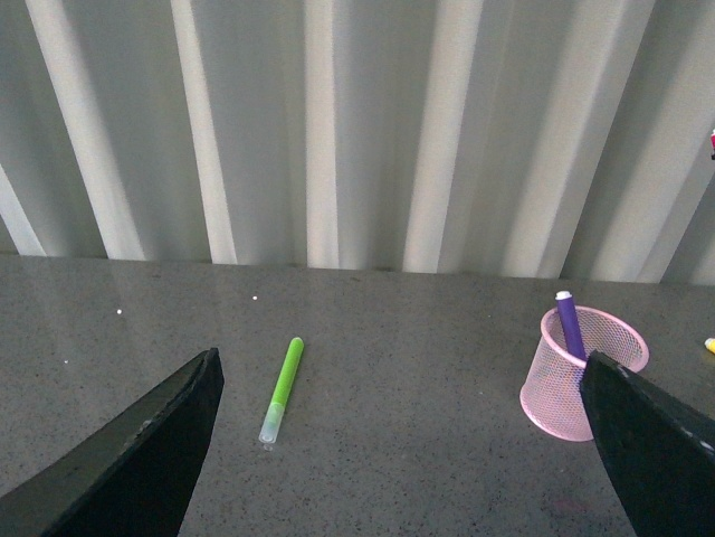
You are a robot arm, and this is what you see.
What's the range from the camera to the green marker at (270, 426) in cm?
About 40.8 cm.
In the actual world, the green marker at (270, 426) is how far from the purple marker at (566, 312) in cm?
About 29.4 cm.
